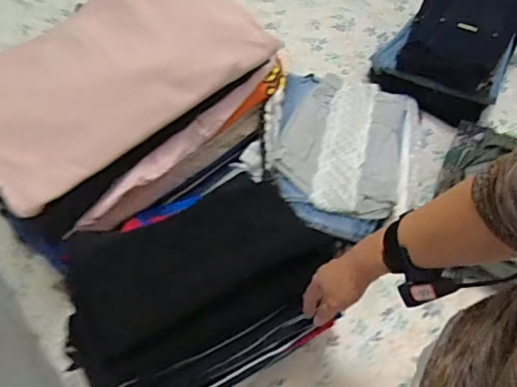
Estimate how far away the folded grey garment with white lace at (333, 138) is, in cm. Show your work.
Edge pixels: (267, 147), (412, 147)
True size ≈ 28.6 cm
Apparent size = 412 − 267 = 145 px
Focal length ≈ 500 px
Depth = focal length × true size ÷ apparent size = 500 × 28.6 ÷ 145 = 98.6 cm
